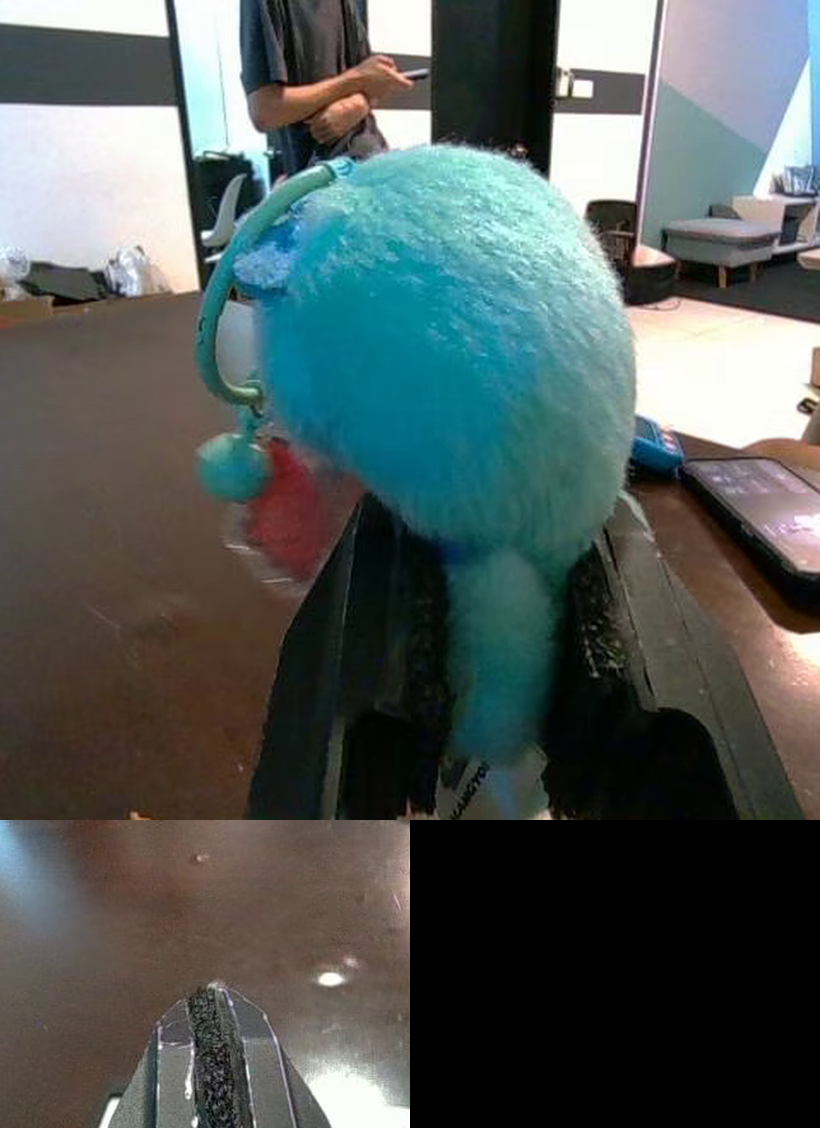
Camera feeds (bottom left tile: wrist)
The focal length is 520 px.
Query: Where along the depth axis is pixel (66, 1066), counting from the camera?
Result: around 35.8 cm
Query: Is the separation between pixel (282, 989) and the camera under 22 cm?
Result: nope
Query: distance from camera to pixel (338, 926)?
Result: around 40.3 cm
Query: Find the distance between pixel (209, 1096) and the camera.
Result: around 7.8 cm
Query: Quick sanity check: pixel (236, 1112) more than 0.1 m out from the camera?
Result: nope
